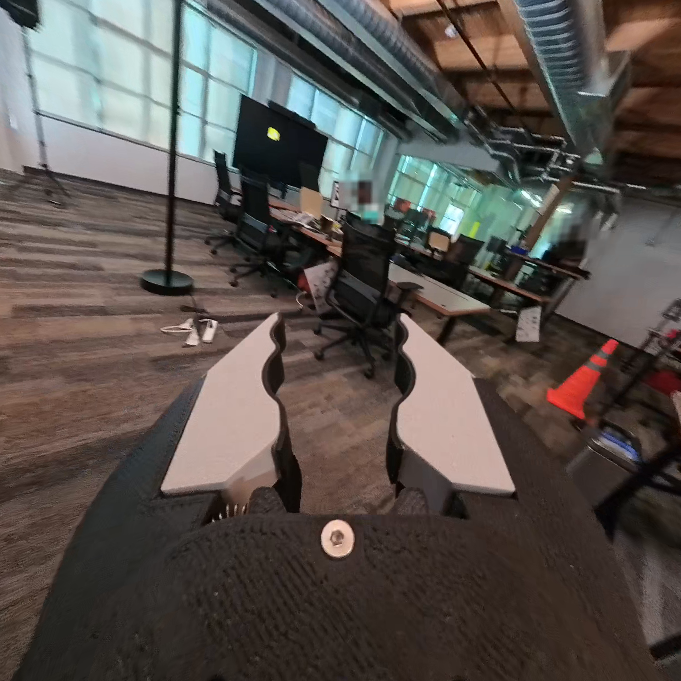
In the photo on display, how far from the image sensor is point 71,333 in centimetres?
156.8

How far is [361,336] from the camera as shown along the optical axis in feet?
7.24

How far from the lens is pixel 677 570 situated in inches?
55.31

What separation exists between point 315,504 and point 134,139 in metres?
6.21

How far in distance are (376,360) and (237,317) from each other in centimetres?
118.3

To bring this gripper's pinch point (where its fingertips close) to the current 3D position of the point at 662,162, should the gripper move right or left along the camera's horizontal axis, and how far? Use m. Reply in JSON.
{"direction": "right", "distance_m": 5.624}

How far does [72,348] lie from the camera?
1480 millimetres

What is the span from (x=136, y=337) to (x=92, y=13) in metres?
5.31

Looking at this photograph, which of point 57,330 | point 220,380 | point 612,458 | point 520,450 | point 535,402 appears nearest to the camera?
point 520,450

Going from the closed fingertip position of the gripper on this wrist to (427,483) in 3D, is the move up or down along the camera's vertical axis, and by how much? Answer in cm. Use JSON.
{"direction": "down", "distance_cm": 4.7}

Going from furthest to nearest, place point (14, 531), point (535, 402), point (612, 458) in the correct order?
point (535, 402) > point (612, 458) > point (14, 531)

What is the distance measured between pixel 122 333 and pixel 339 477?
1.50 meters

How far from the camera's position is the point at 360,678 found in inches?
1.45

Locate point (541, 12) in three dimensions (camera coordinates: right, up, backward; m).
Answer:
(1.450, 2.373, -2.066)

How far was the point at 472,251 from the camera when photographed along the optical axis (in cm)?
382.8

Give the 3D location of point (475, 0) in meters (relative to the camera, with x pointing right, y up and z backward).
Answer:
(1.389, 3.505, -2.949)

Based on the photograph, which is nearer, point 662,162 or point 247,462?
point 247,462

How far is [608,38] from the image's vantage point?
312.4cm

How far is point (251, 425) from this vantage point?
0.08 meters

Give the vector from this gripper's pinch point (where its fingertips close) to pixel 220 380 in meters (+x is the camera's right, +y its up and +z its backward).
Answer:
(-0.038, -0.026, 0.062)

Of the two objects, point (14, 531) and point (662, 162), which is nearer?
point (14, 531)

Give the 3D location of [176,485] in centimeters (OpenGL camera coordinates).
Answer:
(-3.6, -3.2, -6.2)

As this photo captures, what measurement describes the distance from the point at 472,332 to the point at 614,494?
2510 millimetres

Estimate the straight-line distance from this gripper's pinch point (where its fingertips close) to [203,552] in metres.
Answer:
0.12

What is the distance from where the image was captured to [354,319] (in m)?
2.02

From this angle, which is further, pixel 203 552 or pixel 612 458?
pixel 612 458

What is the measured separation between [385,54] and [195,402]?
17.793ft
